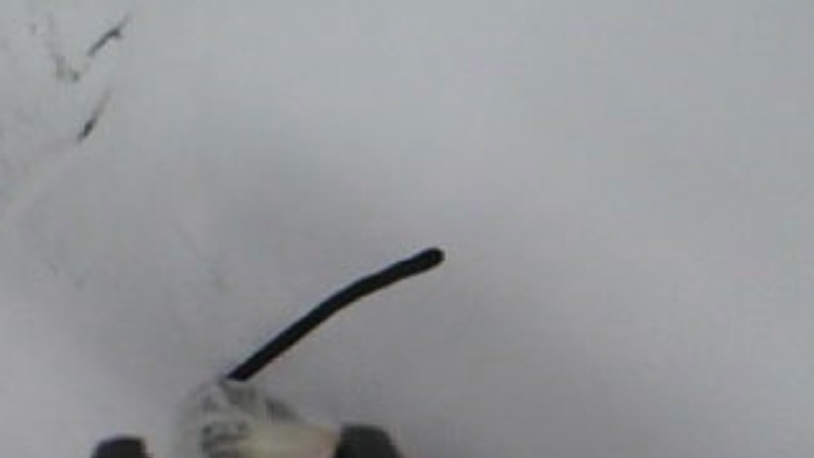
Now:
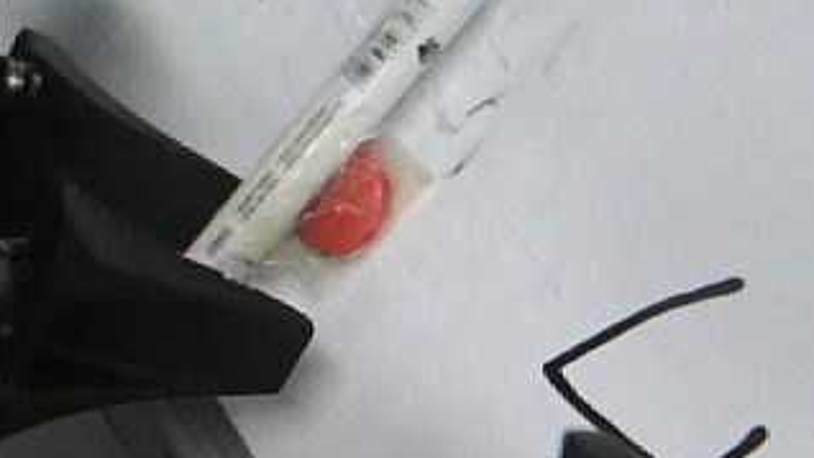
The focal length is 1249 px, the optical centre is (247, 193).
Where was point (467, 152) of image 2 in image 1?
[95, 104]
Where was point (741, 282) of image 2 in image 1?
[439, 254]
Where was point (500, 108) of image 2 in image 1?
[126, 40]
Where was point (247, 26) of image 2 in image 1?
out of view
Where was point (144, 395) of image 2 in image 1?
moved
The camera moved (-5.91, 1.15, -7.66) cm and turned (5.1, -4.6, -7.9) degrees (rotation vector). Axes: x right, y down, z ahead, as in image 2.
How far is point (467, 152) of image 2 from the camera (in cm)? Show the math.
Same point in image 1: (95, 104)
Lens distortion: small
Corrected for the turn = (95, 104) rotated by (-5.1, 4.6, 7.9) degrees = (202, 202)
Disparity in x = 202 − 467 = -265 px
Pixels from centre = 202 − 247 = -45 px
Depth = (focal length × move right − pixels from centre × move ahead) ÷ disparity = (1249 × (-5.91) − (-45) × (-7.66)) ÷ (-265) = (-7381.59 − 344.7) ÷ (-265) = -7726.29 ÷ (-265) = 29.2 cm
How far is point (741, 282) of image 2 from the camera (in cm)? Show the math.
Same point in image 1: (439, 254)
Lens distortion: small
Corrected for the turn = (439, 254) rotated by (-5.1, 4.6, 7.9) degrees = (527, 401)
Disparity in x = 527 − 741 = -214 px
Pixels from centre = 527 − 247 = 280 px
Depth = (focal length × move right − pixels from centre × move ahead) ÷ disparity = (1249 × (-5.91) − 280 × (-7.66)) ÷ (-214) = (-7381.59 − (-2144.8)) ÷ (-214) = -5236.79 ÷ (-214) = 24.5 cm
